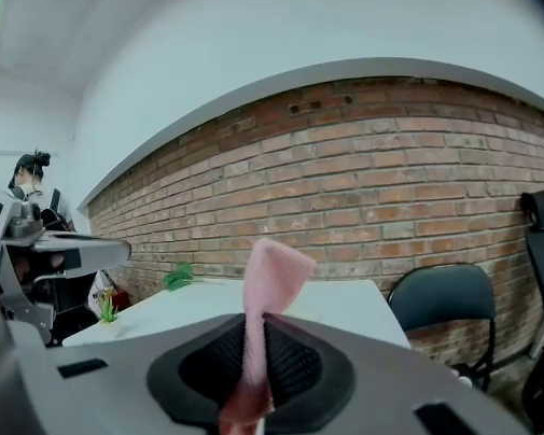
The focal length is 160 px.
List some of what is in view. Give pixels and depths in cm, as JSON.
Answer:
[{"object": "cloth", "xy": [263, 306], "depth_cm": 9.9}]

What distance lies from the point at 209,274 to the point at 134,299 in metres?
0.989

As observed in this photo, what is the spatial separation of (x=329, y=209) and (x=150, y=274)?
1.103 meters

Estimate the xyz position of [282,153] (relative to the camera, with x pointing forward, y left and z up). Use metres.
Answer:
(0.569, -0.040, 0.230)

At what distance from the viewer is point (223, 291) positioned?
0.549m

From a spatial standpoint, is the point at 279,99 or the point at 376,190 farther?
the point at 279,99

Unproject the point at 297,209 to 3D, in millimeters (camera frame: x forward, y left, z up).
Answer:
(563, -90, 28)

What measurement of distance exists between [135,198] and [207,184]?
25.17 inches

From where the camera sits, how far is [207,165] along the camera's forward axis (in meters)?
0.667

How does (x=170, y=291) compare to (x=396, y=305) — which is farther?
(x=170, y=291)

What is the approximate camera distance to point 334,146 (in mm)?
517

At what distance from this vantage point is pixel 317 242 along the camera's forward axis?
1.798 ft

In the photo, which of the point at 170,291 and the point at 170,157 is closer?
the point at 170,291

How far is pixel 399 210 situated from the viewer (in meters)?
0.465

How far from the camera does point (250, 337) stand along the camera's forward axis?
83 mm

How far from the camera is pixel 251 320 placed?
8.9 cm

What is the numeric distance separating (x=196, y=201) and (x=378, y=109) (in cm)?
80.5

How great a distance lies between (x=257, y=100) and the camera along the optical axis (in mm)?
579
